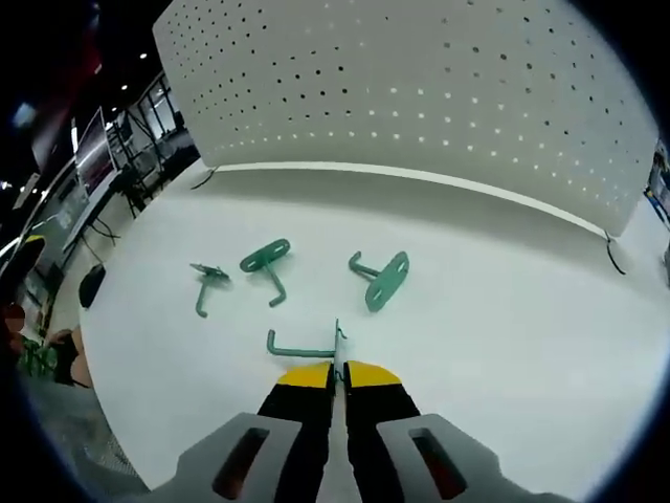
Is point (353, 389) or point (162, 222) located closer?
point (353, 389)

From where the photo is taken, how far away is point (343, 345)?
0.131 metres

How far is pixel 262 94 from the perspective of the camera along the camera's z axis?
20.8 centimetres

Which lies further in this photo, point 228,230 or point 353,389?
point 228,230

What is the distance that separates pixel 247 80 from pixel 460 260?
1.018ft

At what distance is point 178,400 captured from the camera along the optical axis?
0.112 metres

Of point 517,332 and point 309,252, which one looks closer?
point 517,332

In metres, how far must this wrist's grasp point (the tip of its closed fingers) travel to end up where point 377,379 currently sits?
0.043

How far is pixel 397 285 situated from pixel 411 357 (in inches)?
1.95

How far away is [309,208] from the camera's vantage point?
0.733 ft

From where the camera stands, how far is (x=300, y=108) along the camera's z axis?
21.2cm

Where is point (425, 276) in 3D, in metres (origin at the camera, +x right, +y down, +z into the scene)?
(0.063, 0.012, 0.151)

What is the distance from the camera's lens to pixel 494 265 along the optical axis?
0.472 feet

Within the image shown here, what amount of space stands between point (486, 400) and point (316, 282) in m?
0.144

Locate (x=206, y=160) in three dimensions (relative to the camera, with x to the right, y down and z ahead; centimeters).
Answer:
(-26.0, -19.4, 34.9)

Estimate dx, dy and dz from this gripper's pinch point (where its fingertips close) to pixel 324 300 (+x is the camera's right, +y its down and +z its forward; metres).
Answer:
(-0.022, -0.026, 0.026)

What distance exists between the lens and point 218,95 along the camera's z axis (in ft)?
0.723

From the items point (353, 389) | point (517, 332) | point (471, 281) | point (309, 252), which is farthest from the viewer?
point (309, 252)

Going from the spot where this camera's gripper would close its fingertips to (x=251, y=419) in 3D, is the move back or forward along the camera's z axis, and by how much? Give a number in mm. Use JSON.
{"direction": "back", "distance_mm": 76}

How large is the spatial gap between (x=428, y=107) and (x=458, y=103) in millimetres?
30

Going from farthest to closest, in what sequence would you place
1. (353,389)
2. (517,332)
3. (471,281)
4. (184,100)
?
(184,100), (471,281), (517,332), (353,389)

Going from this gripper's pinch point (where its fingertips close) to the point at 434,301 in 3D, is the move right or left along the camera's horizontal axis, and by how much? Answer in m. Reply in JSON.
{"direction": "right", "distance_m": 0.054}

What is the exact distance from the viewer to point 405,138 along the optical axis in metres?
0.199

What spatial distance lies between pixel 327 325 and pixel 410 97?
21.1cm

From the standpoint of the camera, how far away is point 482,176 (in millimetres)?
190

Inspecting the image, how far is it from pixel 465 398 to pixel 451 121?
8.88 inches

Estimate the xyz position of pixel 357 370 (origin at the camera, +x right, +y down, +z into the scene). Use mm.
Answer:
(9, 53, 95)
